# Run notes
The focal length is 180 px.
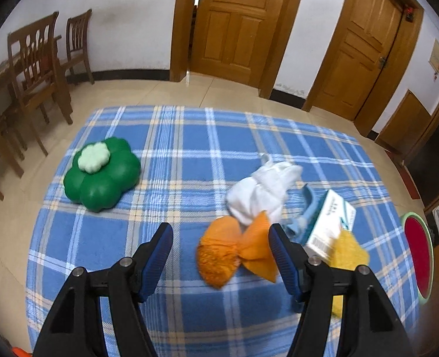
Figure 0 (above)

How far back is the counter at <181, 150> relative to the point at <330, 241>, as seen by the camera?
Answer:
Approximately 7 centimeters.
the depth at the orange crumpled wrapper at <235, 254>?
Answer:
Around 13 centimeters.
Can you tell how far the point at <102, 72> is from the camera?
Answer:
It's roughly 143 centimeters from the lens.
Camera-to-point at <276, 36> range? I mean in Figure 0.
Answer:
115 centimeters or so.
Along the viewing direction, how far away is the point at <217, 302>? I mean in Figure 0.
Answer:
Depth: 12 centimeters.
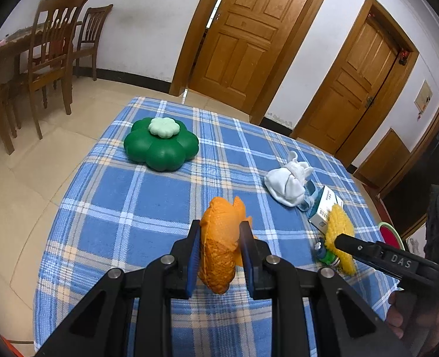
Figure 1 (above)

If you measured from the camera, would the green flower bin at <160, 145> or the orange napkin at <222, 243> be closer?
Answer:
Should be the orange napkin.
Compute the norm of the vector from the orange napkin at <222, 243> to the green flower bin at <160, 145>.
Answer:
Best guess: 14 centimeters.
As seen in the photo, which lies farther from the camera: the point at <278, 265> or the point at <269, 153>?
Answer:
The point at <269, 153> is the farther one.
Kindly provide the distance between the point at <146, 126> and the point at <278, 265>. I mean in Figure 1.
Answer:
My estimate is 21 centimeters.
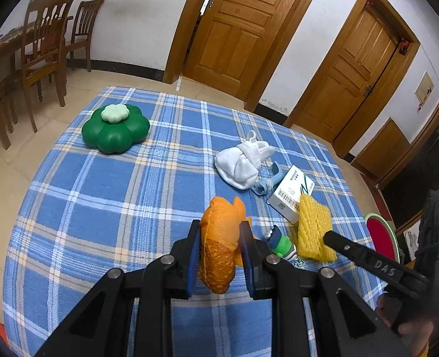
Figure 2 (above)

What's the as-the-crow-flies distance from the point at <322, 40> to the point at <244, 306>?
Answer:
~185 centimeters
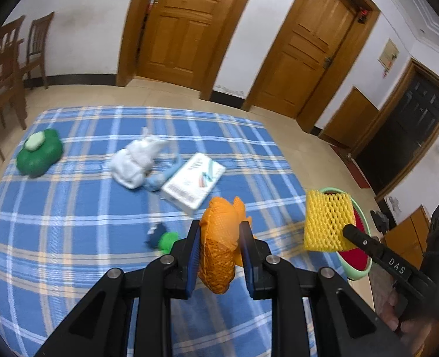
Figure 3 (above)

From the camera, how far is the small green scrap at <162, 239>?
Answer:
That's 17 centimeters.
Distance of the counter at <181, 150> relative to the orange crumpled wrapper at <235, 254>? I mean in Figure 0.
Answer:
Roughly 14 centimeters.
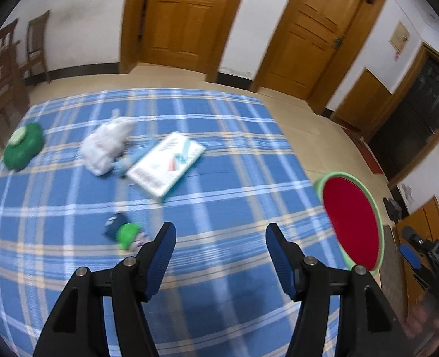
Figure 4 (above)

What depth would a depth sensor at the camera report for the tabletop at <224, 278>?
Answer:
16 centimeters or so.
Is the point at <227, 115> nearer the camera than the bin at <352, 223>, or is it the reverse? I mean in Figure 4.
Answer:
The point at <227, 115>, by the look of it.
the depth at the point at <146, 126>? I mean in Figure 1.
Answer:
Its depth is about 21 centimeters.
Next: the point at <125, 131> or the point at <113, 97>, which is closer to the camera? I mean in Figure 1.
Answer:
The nearer one is the point at <125, 131>.
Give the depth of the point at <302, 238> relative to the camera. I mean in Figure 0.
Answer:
The depth is 16 centimeters.
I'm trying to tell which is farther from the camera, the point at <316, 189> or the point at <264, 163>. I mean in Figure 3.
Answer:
the point at <316, 189>
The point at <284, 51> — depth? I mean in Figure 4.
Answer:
Looks like 146 centimeters.
